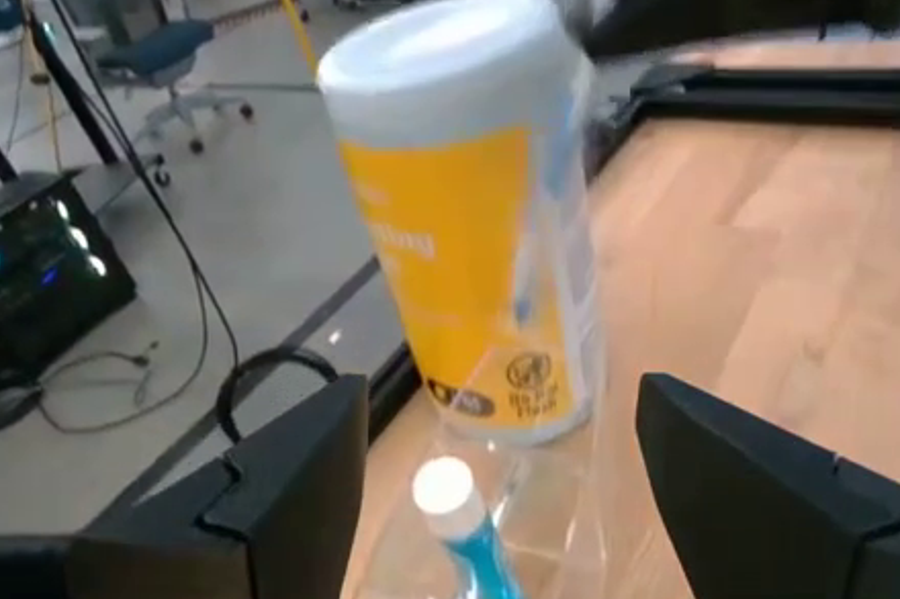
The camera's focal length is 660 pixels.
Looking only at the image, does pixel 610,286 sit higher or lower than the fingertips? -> Higher.
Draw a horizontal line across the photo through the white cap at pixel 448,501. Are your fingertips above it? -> Yes.
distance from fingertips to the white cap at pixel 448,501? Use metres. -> 0.135 metres.
